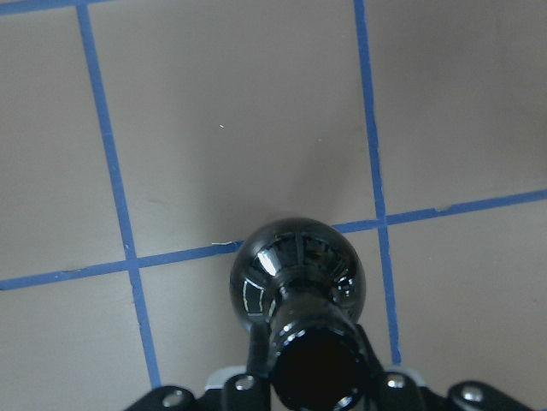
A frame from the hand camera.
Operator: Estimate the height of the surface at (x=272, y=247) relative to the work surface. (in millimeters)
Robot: about 174mm
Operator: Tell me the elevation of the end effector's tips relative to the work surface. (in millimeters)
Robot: about 221mm
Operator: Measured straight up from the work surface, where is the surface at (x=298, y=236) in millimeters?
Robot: about 172mm
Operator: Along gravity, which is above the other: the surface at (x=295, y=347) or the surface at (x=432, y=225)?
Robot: the surface at (x=295, y=347)
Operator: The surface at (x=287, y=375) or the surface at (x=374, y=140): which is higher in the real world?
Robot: the surface at (x=287, y=375)
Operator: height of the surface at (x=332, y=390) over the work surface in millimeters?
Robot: about 263mm
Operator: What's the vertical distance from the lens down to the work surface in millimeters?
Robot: about 373mm
